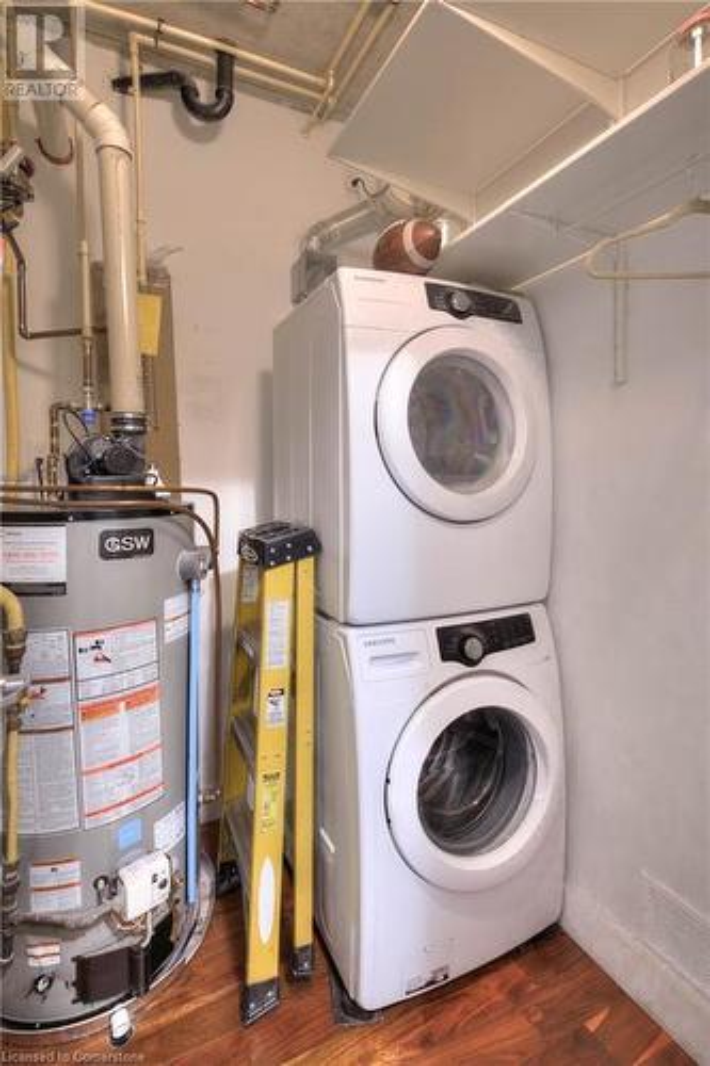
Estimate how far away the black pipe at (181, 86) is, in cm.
160.1
